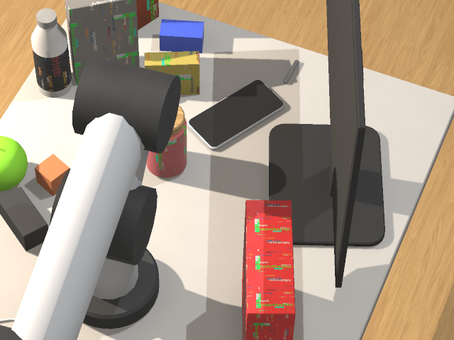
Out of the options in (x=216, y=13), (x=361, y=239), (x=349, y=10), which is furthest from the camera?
(x=216, y=13)

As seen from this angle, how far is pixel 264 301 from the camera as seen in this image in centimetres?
179.7

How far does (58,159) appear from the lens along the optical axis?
2140 mm

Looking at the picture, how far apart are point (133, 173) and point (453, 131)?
5.121 ft

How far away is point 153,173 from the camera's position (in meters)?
2.163

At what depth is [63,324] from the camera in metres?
1.745

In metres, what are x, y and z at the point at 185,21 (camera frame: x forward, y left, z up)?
(2.308, 0.066, 0.238)

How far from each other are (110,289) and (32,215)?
18.3cm

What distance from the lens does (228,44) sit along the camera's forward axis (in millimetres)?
2329

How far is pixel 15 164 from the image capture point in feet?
6.902

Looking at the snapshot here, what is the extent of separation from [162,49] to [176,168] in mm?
256

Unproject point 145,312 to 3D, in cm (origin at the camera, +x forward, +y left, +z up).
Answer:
(201.7, 11.3, -19.9)

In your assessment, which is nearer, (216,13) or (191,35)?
(191,35)

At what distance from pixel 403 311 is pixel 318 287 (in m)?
0.964

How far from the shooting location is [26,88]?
2268mm

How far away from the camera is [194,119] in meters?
2.226

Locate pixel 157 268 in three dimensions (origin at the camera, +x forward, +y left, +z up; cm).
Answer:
(203.5, 9.8, -13.9)

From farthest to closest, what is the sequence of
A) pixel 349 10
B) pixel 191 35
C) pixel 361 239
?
pixel 191 35, pixel 361 239, pixel 349 10

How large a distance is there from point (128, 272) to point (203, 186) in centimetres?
24.4

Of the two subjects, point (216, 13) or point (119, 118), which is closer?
point (119, 118)

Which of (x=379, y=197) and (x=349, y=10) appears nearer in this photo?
(x=349, y=10)

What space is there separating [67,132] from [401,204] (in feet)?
1.709

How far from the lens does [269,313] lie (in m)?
1.787
